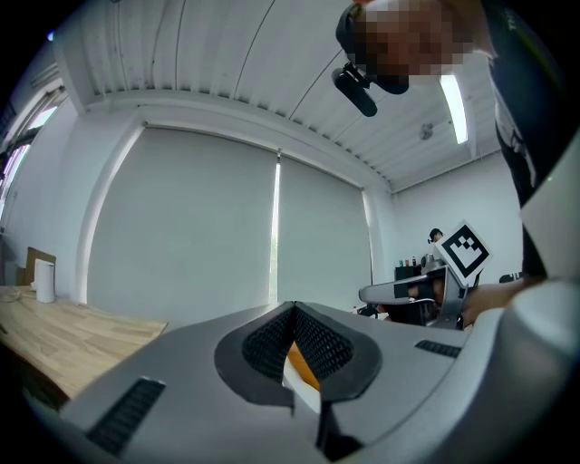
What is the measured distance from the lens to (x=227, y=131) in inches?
49.44

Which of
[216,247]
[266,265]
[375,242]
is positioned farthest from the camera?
[375,242]

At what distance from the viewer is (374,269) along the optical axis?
2.037 meters

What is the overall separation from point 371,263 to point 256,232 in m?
1.940

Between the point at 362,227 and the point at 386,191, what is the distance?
1.263 meters

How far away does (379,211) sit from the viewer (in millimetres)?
2147

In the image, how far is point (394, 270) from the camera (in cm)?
207.0

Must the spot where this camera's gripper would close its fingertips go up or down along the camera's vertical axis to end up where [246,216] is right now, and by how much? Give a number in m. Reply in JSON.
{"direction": "up", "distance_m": 0.241}

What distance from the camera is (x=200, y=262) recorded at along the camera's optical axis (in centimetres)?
102.0

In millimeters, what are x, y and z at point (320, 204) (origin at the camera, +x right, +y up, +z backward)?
(386, 412, -1769)

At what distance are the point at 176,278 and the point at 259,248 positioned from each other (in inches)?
31.00

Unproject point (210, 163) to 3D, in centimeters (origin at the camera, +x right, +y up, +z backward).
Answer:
(-83.5, 74.3, -119.4)

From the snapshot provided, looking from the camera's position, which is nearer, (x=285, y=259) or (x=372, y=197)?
(x=285, y=259)

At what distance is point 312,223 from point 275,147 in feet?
3.538

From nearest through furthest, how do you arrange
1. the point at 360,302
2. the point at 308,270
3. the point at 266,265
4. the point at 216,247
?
the point at 216,247, the point at 266,265, the point at 308,270, the point at 360,302

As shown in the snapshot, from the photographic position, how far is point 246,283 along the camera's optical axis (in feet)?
3.852

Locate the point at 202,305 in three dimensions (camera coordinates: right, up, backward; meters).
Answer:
(-0.750, -0.599, -0.955)

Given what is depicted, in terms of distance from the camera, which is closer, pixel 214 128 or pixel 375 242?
pixel 214 128

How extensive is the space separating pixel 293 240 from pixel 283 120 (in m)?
1.474

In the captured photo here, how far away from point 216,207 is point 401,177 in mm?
3400

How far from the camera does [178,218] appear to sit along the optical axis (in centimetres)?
98.4

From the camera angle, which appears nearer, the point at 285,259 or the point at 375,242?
the point at 285,259

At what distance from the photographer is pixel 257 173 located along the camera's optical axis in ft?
4.711

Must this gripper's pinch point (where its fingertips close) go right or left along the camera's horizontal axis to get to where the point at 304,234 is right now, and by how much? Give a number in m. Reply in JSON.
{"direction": "right", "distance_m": 0.148}

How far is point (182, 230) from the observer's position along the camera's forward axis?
986mm

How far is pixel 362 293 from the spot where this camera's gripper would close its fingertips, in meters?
0.121

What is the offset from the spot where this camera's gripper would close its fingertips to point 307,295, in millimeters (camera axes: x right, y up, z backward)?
(170, -615, -1305)
